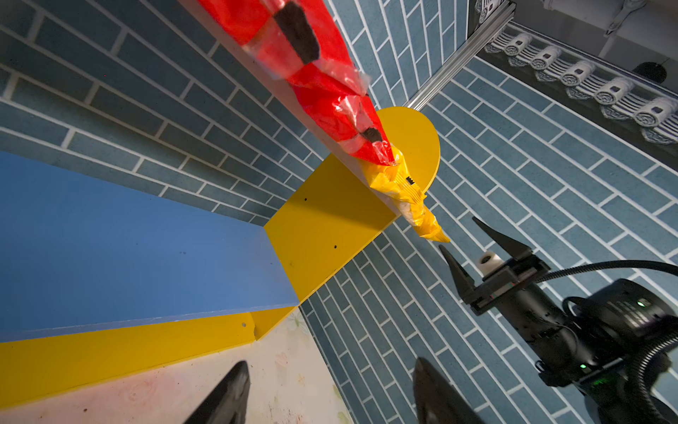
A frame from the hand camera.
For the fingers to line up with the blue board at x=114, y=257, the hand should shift 24.2cm to the left.
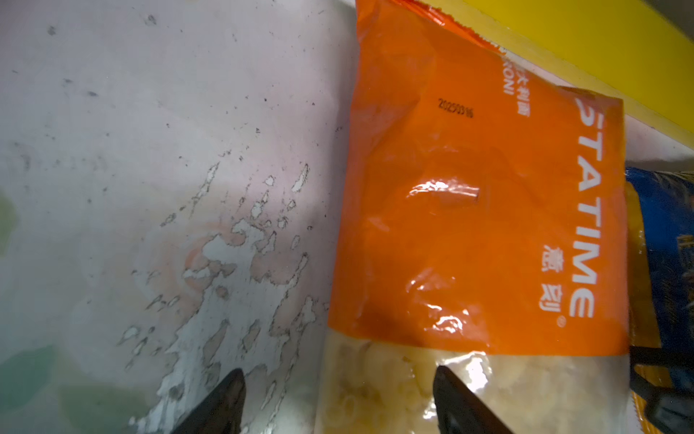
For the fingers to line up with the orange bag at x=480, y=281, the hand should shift 6.3cm to the right.
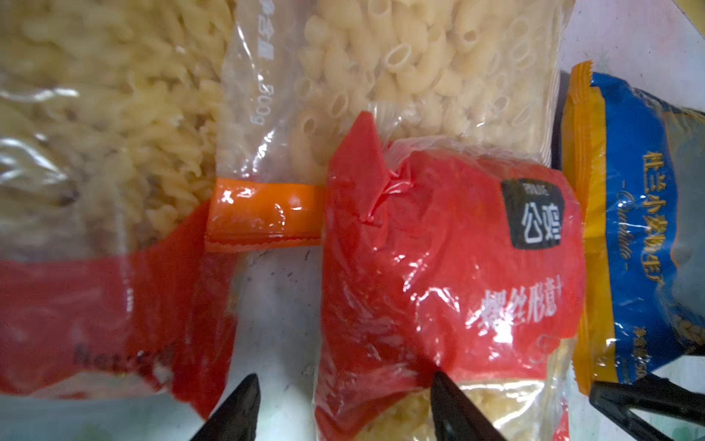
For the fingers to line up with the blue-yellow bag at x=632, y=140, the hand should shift 18.5cm to the right.
